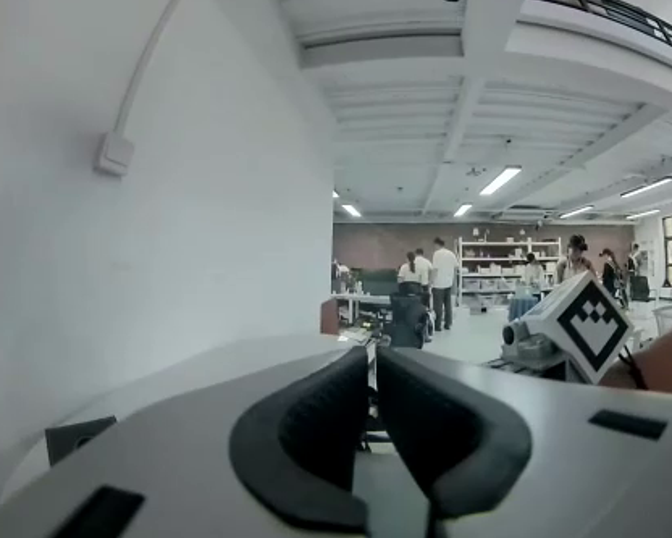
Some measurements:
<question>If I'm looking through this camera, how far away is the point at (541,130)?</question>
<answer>about 1.93 m</answer>
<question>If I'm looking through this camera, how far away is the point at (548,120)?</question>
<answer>about 1.74 m</answer>
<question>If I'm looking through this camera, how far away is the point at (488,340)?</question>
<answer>about 3.63 m</answer>
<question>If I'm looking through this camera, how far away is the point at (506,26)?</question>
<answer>about 0.71 m</answer>
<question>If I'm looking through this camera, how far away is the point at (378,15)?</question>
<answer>about 1.00 m</answer>
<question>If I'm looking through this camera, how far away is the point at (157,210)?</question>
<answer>about 0.63 m</answer>
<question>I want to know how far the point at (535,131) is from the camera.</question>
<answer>about 2.00 m</answer>
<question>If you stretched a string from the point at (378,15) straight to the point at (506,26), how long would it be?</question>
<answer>about 0.77 m</answer>
